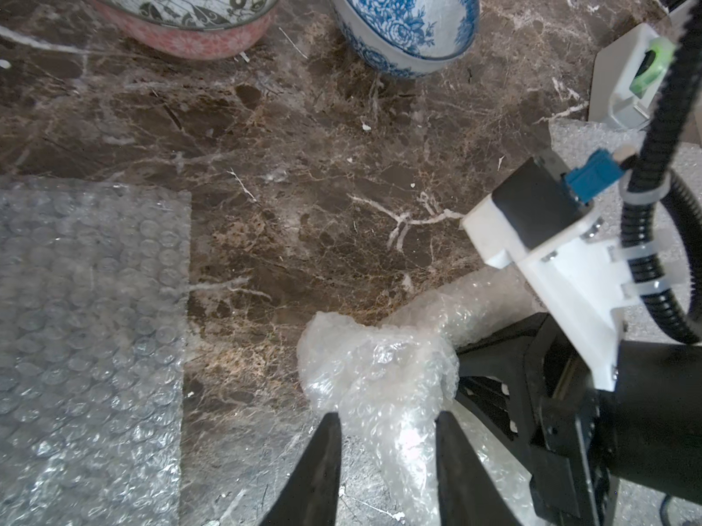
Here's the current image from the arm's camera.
[request] Give the sideways, vertical and forward/back distances from the fingertips to the white tape dispenser.
A: 27.2 centimetres to the right, 10.9 centimetres down and 31.5 centimetres forward
B: 27.2 centimetres to the right, 10.9 centimetres up and 31.5 centimetres forward
C: 27.2 centimetres to the left, 10.9 centimetres down and 31.5 centimetres forward
D: 27.2 centimetres to the left, 10.9 centimetres up and 31.5 centimetres forward
[reply] B: 27.2 centimetres to the right, 10.9 centimetres up and 31.5 centimetres forward
[request] Is the blue-patterned bowl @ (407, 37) less than 13 centimetres away from the gripper tips or not?
A: Yes
B: No
[reply] B: No
